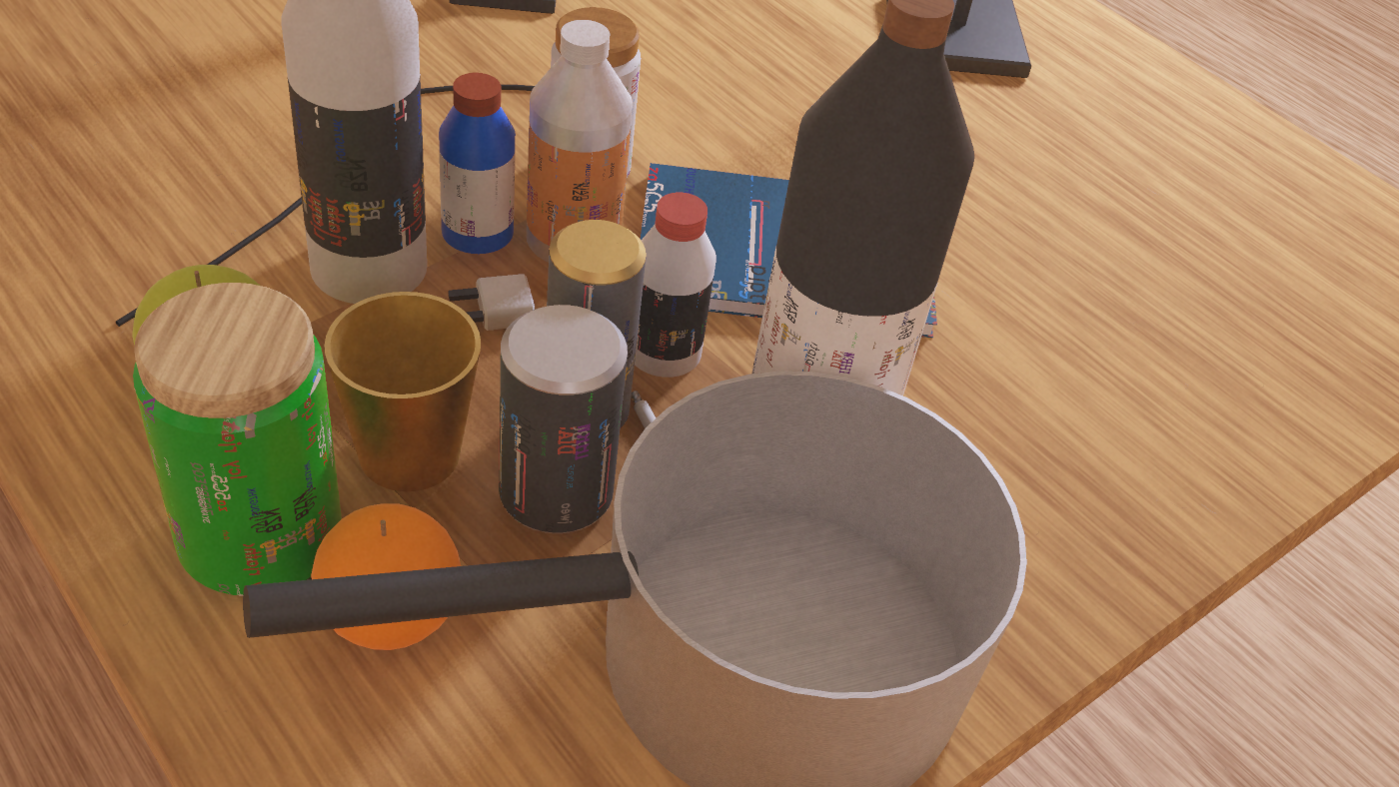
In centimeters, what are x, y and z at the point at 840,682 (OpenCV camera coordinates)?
(7.5, 15.3, 75.0)

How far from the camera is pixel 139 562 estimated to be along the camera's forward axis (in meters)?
0.759

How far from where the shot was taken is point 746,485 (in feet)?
2.644

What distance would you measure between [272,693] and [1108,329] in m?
0.597

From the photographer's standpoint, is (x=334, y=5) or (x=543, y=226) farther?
(x=543, y=226)

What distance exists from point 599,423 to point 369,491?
15.7cm

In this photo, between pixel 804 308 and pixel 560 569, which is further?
pixel 804 308

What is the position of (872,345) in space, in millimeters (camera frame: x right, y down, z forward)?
(91, -25, 742)

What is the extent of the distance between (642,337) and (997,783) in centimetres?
80.8

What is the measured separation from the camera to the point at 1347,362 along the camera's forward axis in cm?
98.2

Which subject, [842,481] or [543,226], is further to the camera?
[543,226]

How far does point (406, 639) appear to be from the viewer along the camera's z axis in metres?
0.709

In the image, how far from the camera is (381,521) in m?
0.696

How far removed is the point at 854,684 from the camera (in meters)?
0.750

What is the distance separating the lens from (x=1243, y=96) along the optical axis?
3.967 ft

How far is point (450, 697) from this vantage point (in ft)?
2.371

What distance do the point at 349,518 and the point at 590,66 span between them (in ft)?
1.068
